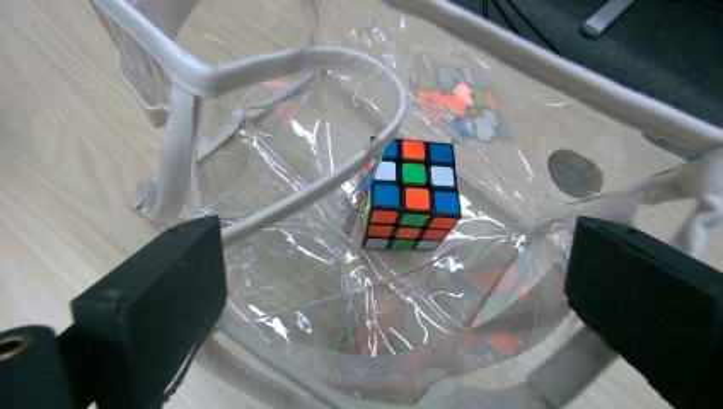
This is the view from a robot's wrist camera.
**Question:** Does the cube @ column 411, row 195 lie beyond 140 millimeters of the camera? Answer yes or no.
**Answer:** Yes

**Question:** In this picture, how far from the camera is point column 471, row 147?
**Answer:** 323 millimeters

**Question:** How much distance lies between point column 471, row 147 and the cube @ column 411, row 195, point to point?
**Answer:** 127 millimeters

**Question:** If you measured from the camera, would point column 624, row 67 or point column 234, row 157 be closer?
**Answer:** Point column 234, row 157

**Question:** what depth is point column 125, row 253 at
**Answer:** 256 millimeters

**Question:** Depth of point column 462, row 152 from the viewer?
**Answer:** 320 millimeters

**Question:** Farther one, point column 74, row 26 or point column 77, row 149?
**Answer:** Point column 74, row 26

